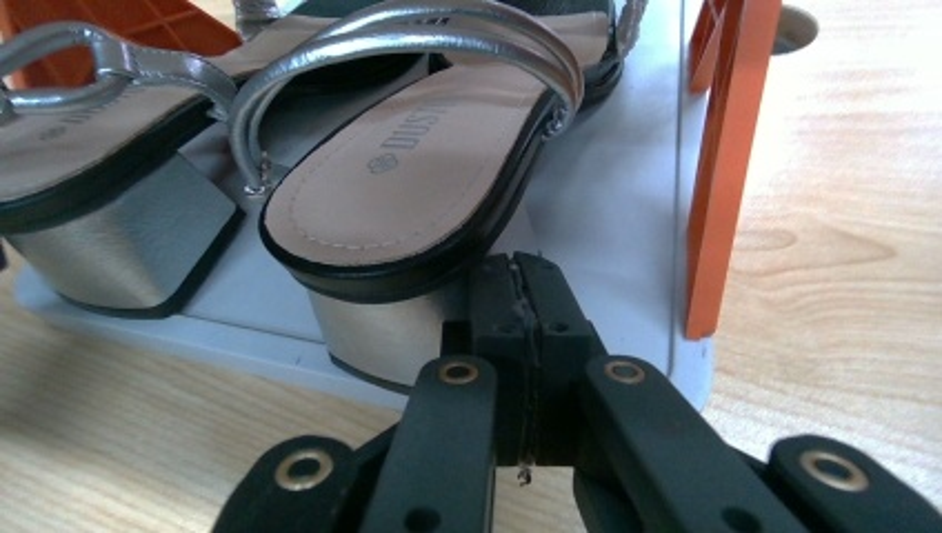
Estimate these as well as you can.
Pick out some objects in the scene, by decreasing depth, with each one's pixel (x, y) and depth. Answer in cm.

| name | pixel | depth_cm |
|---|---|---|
| orange and white shoe rack | [638, 203] | 15.8 |
| silver heeled sandal | [98, 196] | 13.0 |
| silver heeled sandal | [383, 225] | 10.0 |

